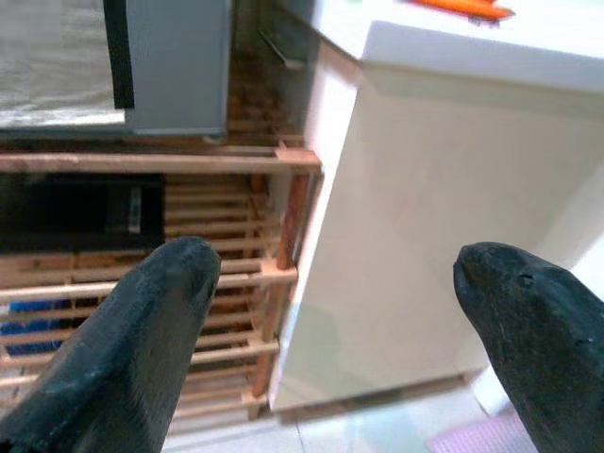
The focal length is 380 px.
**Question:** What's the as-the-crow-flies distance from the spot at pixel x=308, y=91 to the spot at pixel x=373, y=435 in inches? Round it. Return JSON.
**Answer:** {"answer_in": 29}

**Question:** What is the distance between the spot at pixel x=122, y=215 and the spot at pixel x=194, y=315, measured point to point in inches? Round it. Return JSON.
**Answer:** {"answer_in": 19}

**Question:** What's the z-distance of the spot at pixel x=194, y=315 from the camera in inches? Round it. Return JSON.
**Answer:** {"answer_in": 3}

